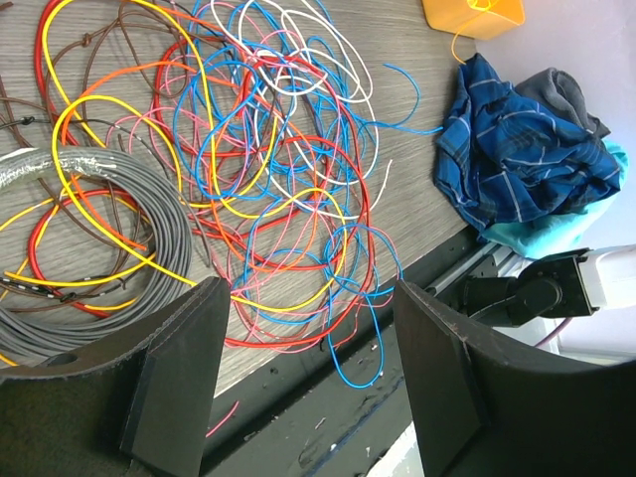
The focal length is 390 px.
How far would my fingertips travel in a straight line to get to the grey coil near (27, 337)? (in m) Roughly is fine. 0.15 metres
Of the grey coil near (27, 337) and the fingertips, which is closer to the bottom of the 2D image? the grey coil near (27, 337)
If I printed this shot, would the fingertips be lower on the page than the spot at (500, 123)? yes
